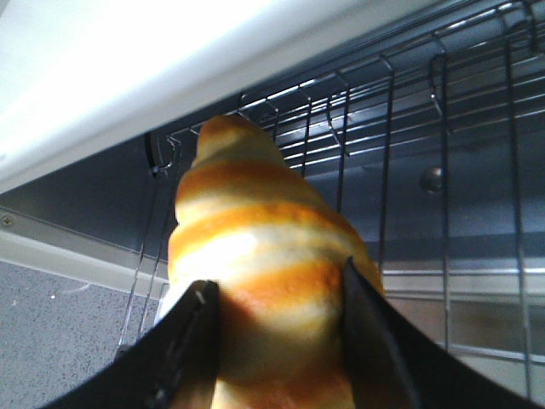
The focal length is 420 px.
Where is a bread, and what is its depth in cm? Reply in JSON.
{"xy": [256, 232], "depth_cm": 10.5}
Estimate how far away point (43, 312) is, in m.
0.529
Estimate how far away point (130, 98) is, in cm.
7.0
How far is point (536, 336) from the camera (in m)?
0.150
